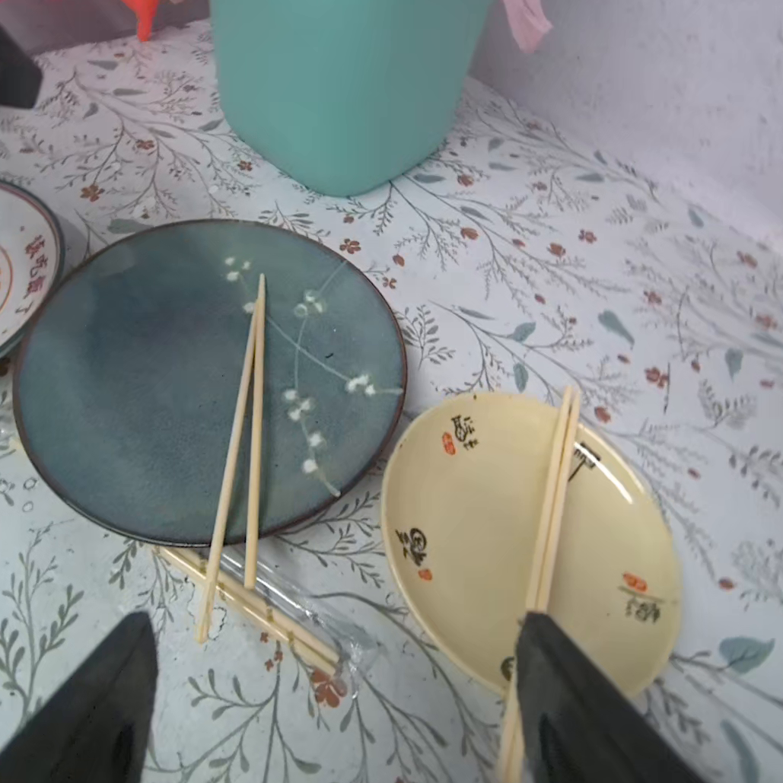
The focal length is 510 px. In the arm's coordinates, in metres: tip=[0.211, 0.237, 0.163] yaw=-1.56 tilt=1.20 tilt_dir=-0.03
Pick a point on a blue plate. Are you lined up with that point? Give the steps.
Blue plate: at (126, 380)
Going straight down, the gripper lands at: (303, 754)
Offset right in the image ~ -0.111 m
Offset up in the image ~ 0.158 m
Image right, in the arm's axes = (cos(yaw), sin(yaw)) = (cos(-1.56), sin(-1.56)) = (0.011, -1.000)
Image up, in the arm's axes = (-sin(yaw), cos(yaw)) = (1.000, 0.011)
Move = offset right * image right + offset up * image up = -0.111 * (0.011, -1.000) + 0.158 * (1.000, 0.011) = (0.157, 0.113) m
Goal = tip + move = (0.211, 0.237) + (0.157, 0.113) = (0.368, 0.350) m
Length of the move = sqrt(0.157**2 + 0.113**2) = 0.193 m
Lined up (within 0.02 m)? 0.193 >= 0.02, so no
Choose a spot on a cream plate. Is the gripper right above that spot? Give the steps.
Cream plate: at (466, 466)
Going straight down, the gripper lands at: (303, 754)
Offset right in the image ~ 0.087 m
Offset up in the image ~ 0.126 m
Image right, in the arm's axes = (cos(yaw), sin(yaw)) = (cos(-1.56), sin(-1.56)) = (0.011, -1.000)
Image up, in the arm's axes = (-sin(yaw), cos(yaw)) = (1.000, 0.011)
Move = offset right * image right + offset up * image up = 0.087 * (0.011, -1.000) + 0.126 * (1.000, 0.011) = (0.127, -0.086) m
Goal = tip + move = (0.211, 0.237) + (0.127, -0.086) = (0.338, 0.151) m
Length of the move = sqrt(0.127**2 + (-0.086)**2) = 0.153 m
Lined up (within 0.02 m)? 0.153 >= 0.02, so no
